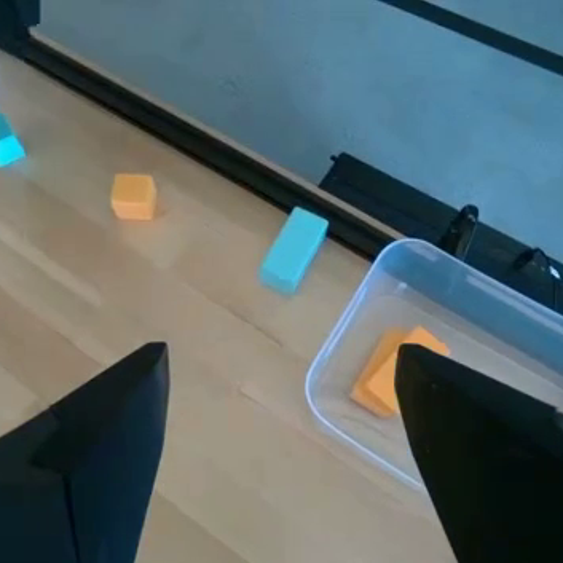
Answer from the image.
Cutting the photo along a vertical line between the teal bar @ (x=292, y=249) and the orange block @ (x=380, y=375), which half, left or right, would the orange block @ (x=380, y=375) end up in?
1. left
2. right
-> 2. right
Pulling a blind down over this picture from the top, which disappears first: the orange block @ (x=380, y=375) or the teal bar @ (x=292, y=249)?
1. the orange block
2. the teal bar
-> 2. the teal bar
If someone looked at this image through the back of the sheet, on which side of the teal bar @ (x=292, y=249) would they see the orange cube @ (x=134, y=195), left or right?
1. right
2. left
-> 1. right
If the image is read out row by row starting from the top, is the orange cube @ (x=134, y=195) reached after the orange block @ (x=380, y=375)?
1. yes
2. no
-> 2. no
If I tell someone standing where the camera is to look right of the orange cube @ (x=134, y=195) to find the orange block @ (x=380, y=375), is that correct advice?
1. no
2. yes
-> 2. yes
